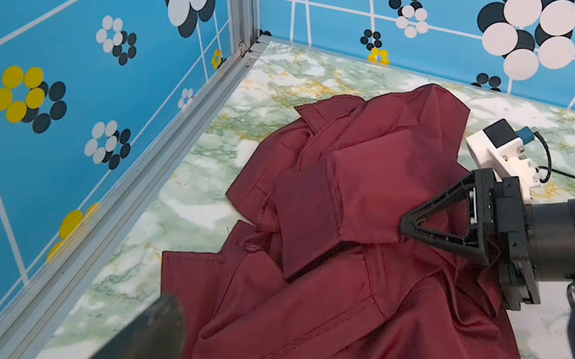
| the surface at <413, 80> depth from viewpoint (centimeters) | 59.7 |
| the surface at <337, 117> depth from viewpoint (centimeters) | 49.5 |
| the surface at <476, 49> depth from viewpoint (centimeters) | 57.5 |
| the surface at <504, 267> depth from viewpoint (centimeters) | 29.0 |
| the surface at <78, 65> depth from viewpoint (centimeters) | 41.8 |
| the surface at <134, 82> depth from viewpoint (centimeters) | 49.9 |
